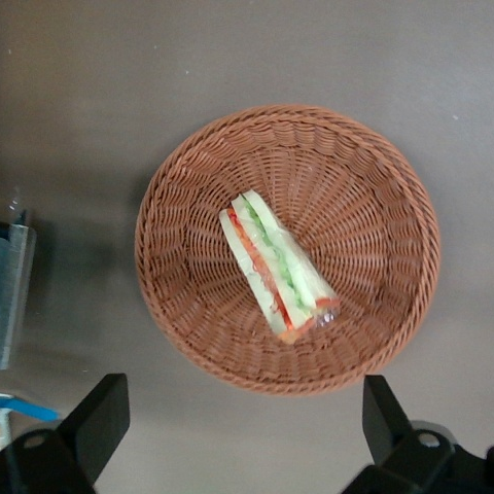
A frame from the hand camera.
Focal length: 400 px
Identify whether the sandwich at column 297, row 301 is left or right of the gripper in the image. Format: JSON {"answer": "right"}
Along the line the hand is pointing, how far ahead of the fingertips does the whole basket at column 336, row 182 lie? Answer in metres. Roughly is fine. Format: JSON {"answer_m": 0.25}
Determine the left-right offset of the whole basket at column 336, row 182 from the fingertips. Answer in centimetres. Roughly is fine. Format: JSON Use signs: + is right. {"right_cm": 7}
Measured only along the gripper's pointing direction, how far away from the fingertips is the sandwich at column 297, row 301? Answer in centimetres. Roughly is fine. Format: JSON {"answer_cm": 16}
